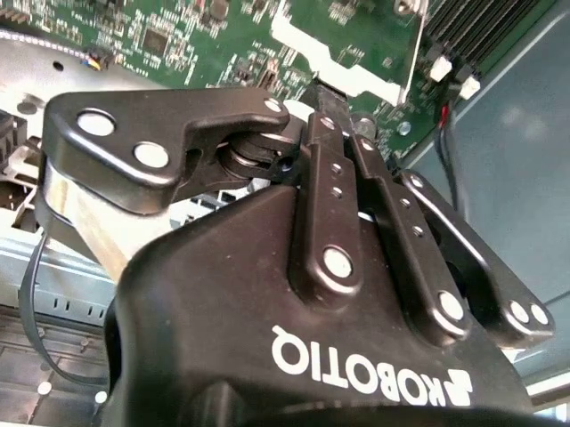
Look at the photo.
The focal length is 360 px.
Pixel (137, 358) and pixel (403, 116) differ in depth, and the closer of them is pixel (137, 358).
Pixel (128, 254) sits six centimetres from the camera.
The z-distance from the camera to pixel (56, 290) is nineteen centimetres.
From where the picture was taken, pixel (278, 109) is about eleven centimetres away.
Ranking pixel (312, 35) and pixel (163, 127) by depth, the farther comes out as pixel (312, 35).
